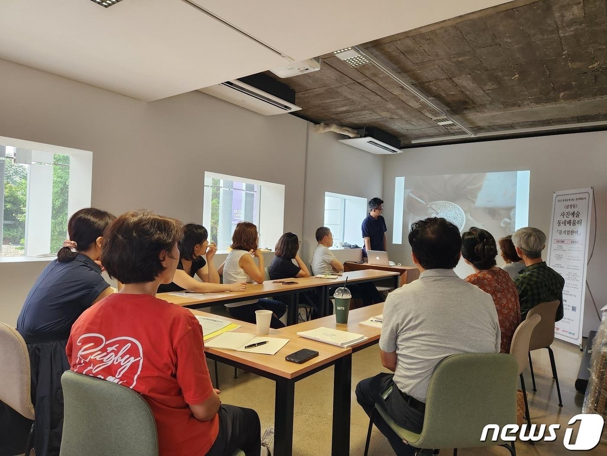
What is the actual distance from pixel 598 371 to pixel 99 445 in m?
2.88

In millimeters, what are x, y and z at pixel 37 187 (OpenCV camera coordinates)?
(-2488, -375, 3645)

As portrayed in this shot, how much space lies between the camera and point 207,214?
5.35 metres

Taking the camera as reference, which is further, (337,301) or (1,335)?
(337,301)

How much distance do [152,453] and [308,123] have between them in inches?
211

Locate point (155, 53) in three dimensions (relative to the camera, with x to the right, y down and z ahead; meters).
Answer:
(-1.04, -1.22, 2.73)

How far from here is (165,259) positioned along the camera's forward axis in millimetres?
1200

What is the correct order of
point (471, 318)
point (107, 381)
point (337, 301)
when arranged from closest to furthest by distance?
1. point (107, 381)
2. point (471, 318)
3. point (337, 301)

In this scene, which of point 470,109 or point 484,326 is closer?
point 484,326

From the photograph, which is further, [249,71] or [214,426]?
[249,71]

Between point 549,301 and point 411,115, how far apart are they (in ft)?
11.8

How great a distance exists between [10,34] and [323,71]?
2646 mm

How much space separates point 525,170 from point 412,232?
17.5 ft

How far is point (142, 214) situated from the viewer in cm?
122

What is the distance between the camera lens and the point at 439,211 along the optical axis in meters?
6.95

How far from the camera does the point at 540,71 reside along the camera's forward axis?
12.7 feet

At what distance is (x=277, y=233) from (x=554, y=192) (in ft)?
13.0

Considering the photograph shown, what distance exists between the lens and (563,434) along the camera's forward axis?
2477 mm

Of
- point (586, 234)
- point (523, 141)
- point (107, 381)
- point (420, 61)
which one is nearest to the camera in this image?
point (107, 381)

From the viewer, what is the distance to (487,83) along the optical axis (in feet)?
13.9

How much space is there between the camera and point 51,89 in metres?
3.22

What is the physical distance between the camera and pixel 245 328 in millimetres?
2096

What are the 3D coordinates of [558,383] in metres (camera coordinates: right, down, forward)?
(1.94, 1.18, 2.97)
